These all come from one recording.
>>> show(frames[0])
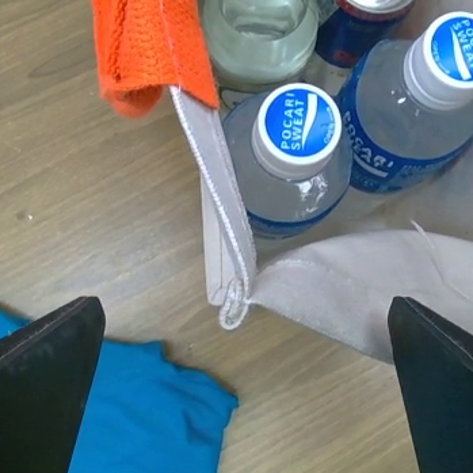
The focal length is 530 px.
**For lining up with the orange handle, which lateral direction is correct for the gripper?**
Left

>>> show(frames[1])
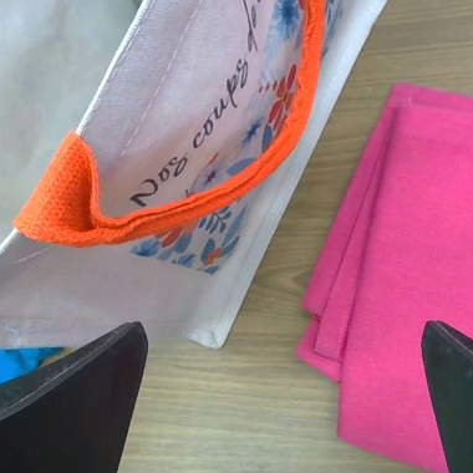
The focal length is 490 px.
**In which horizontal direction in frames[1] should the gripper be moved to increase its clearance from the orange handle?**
Right

